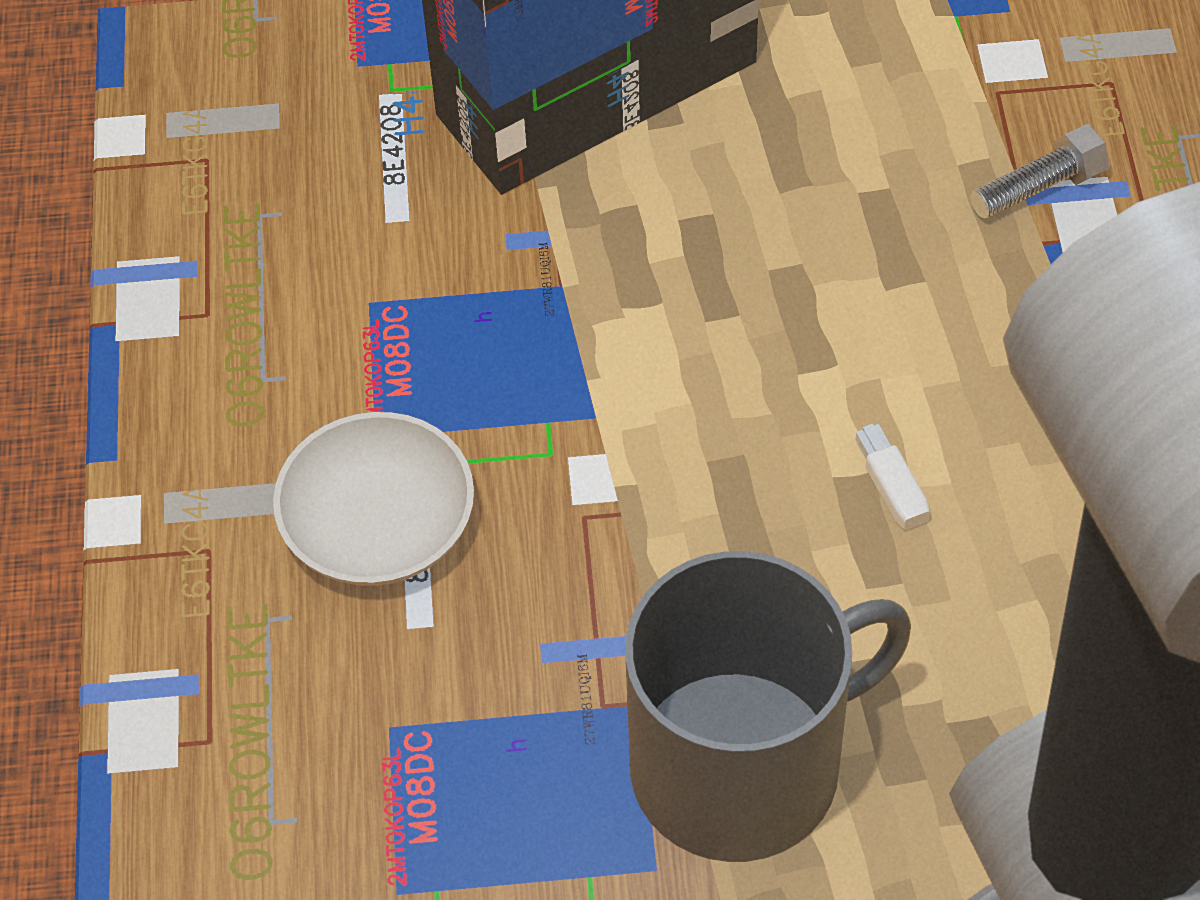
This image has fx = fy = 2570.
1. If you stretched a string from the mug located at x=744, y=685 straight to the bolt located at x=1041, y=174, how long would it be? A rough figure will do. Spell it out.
One foot
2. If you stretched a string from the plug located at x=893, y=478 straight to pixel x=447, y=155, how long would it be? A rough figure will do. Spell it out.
One foot
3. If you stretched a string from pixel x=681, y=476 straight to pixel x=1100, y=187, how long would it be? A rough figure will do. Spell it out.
One foot
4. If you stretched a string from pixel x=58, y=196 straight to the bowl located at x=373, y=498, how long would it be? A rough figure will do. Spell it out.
Three feet
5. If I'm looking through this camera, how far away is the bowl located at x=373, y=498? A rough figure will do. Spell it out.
Four feet
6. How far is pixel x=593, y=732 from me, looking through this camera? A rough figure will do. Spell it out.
Four feet
